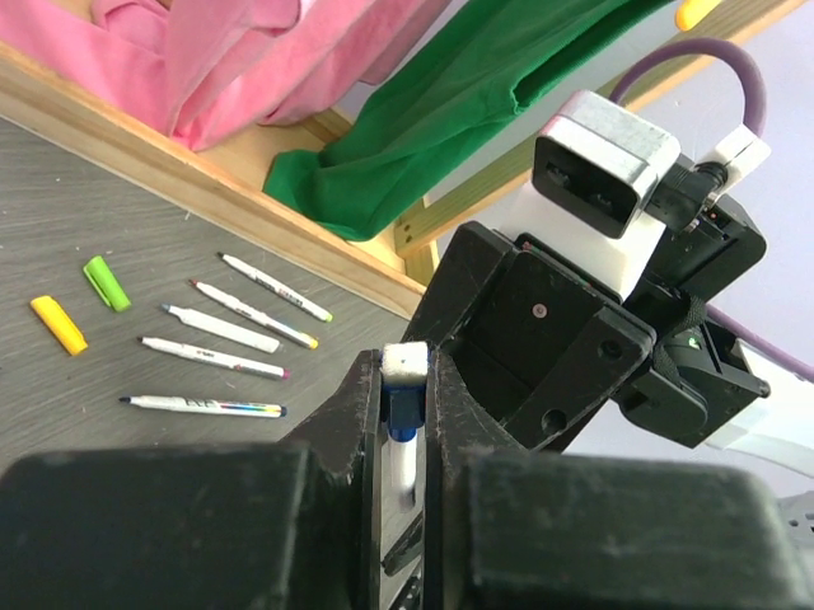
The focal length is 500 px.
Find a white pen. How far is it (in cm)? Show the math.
Pixel: (261, 278)
Opposite edges: (219, 253), (331, 319)
Span in pixels = sqrt((331 - 219)^2 + (319 - 253)^2) = 130 px
Real span ≈ 13.1 cm
Distance from the camera = focal length * real span / span in pixels = 500 * 13.1 / 130 = 50.4 cm
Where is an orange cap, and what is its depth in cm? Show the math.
Pixel: (52, 314)
Opposite edges: (39, 298), (82, 351)
Span in pixels = sqrt((82 - 39)^2 + (351 - 298)^2) = 68 px
Real span ≈ 4.2 cm
Distance from the camera = focal length * real span / span in pixels = 500 * 4.2 / 68 = 30.9 cm
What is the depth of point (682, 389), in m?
0.25
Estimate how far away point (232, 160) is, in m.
0.51
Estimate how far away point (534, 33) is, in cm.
41.5
